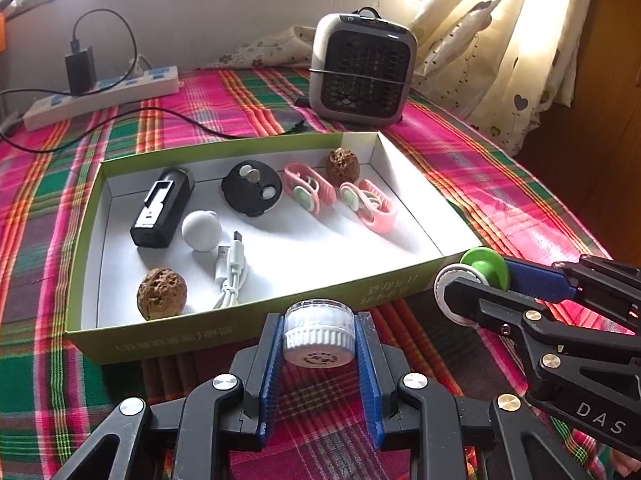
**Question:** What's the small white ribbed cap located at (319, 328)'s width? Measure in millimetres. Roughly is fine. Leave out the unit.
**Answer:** 25

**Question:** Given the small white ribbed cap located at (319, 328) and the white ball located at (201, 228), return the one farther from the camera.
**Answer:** white ball

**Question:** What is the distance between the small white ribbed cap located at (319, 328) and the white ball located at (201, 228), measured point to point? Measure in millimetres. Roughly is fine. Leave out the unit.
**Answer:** 108

